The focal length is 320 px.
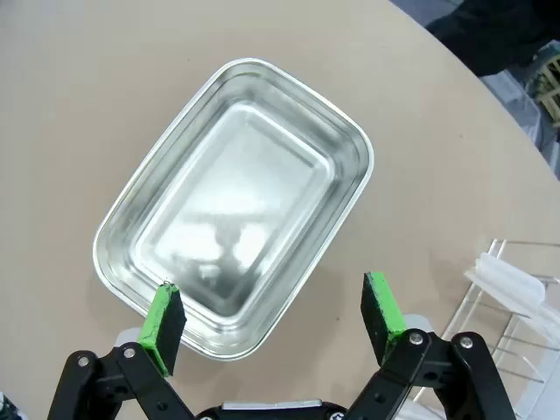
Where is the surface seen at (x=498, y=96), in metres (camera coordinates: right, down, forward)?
(1.228, -0.677, 1.407)

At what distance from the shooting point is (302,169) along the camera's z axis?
26.3 centimetres

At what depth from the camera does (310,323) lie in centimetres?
25.5

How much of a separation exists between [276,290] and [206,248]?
6.4 cm

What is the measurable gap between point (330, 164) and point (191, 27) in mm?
186

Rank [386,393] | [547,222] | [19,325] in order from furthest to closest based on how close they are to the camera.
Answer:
[547,222]
[19,325]
[386,393]

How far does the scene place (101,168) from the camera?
9.29 inches

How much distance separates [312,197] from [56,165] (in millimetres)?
227

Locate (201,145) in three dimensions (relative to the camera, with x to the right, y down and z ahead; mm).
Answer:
(-64, -58, 252)

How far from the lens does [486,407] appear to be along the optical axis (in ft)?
0.200

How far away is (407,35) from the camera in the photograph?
29.8 cm

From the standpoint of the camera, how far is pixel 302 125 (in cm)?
25.7

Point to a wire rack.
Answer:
(505, 340)

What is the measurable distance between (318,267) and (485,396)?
0.647 feet

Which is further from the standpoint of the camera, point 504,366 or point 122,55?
point 504,366

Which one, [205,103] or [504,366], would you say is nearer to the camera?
[205,103]

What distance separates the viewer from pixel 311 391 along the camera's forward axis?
25.0 centimetres

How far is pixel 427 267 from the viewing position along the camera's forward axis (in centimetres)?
27.6
